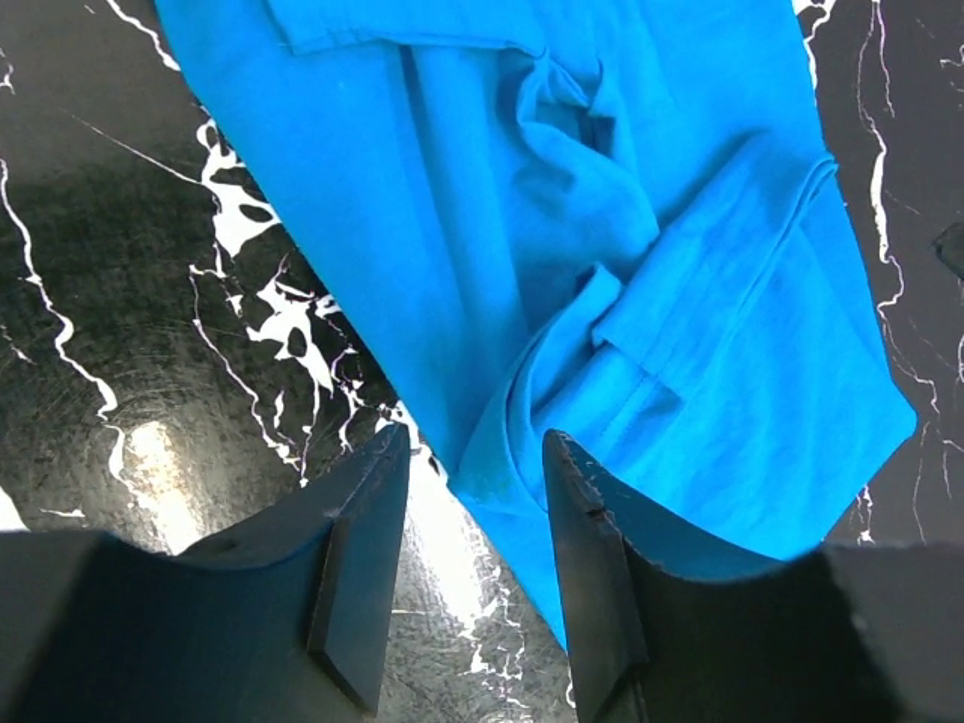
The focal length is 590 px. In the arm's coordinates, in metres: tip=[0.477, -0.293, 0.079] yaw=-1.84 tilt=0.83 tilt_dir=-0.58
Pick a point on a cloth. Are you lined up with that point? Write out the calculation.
Cloth: pixel (567, 207)
Spot straight below the gripper: (428, 410)
Gap right in the picture: about 0.045 m
Gap up in the picture: about 0.070 m
Picture right, in the arm's axes = (cos(yaw), sin(yaw)) = (cos(-1.84), sin(-1.84)) = (-0.266, -0.964)
Picture up, in the arm's axes = (-sin(yaw), cos(yaw)) = (0.964, -0.266)
Move = gap right * picture right + gap up * picture up = 0.045 * (-0.266, -0.964) + 0.070 * (0.964, -0.266) = (0.056, -0.062) m
Target = tip + move = (0.477, -0.293) + (0.056, -0.062) = (0.533, -0.355) m
Distance to move = sqrt(0.056^2 + (-0.062)^2) = 0.084 m
Lined up (within 0.02 m)? 0.084 >= 0.02, so no
